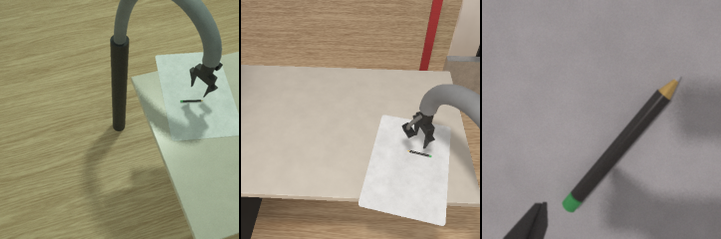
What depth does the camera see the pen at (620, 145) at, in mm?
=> It's 169 millimetres away.
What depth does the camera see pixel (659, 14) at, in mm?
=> It's 156 millimetres away.
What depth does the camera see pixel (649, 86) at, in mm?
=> It's 167 millimetres away.
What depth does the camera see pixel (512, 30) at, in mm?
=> It's 161 millimetres away.
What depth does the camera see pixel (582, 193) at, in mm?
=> It's 178 millimetres away.
